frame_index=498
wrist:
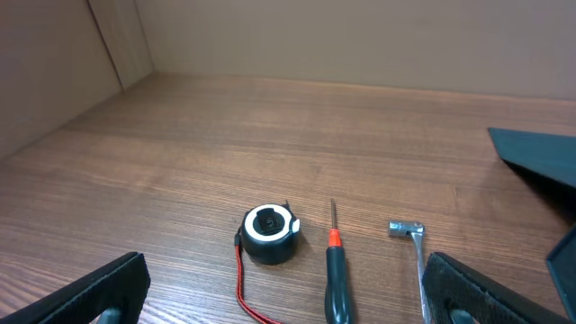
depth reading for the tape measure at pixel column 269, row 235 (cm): 26.3
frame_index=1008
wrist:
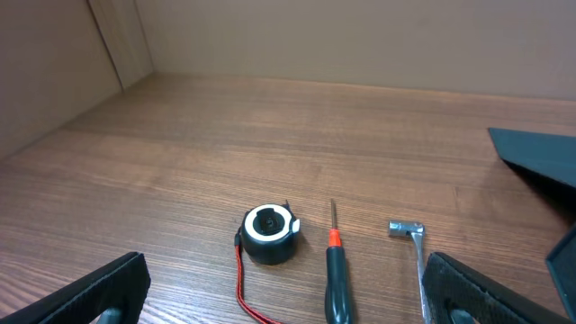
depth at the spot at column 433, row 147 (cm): 41.6
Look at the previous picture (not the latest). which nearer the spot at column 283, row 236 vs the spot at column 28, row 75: spot at column 283, row 236
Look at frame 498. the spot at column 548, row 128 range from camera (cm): 44.1
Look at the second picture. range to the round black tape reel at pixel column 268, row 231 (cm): 26.7
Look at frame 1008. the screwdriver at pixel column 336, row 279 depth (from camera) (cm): 24.2
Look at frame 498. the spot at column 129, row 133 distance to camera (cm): 48.4
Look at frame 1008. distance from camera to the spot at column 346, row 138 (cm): 44.2
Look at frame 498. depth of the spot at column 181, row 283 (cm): 26.3
